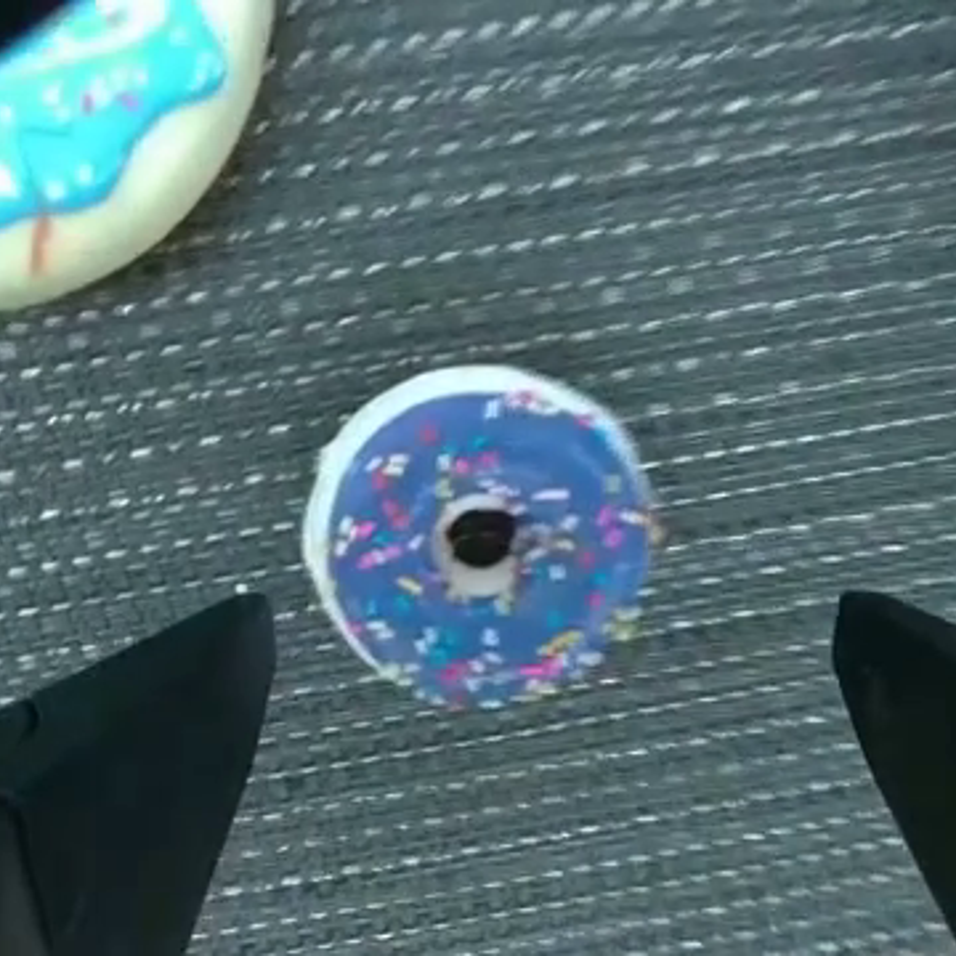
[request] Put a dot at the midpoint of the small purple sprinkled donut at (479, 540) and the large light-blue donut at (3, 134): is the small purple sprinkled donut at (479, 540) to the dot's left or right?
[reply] right
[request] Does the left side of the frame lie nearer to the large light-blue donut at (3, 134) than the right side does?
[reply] yes
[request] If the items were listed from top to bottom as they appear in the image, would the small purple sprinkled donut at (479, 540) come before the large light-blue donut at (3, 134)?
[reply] no
